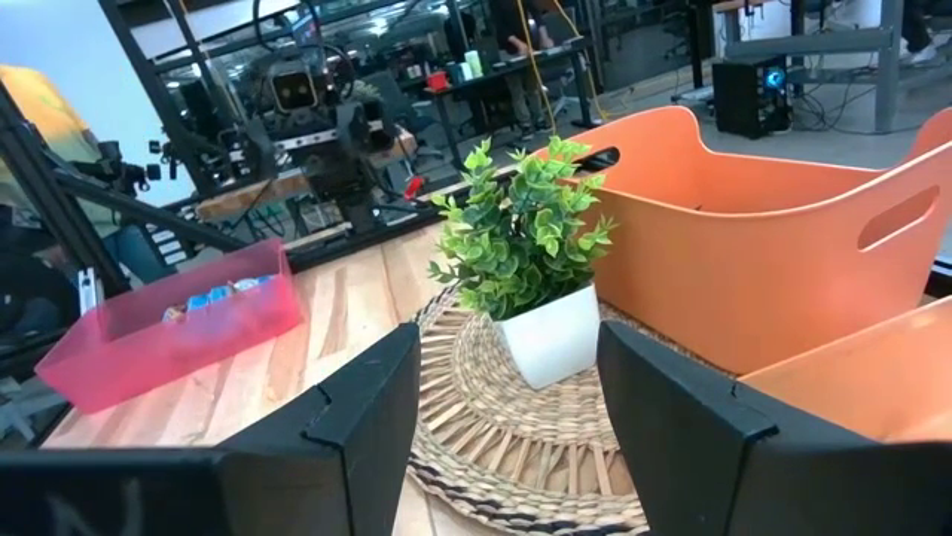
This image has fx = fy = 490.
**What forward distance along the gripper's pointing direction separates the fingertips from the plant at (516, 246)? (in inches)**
7.0 inches

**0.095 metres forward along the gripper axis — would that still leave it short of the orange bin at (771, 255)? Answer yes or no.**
Yes

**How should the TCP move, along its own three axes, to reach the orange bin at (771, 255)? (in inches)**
Right: 5.3 inches, down: 0.9 inches, forward: 5.0 inches

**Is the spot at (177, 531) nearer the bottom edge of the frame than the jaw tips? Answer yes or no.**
Yes

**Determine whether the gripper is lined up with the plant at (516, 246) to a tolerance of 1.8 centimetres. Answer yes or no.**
No

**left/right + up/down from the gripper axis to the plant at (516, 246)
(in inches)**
Right: 0.6 inches, down: 1.4 inches

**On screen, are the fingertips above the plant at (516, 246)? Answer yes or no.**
No

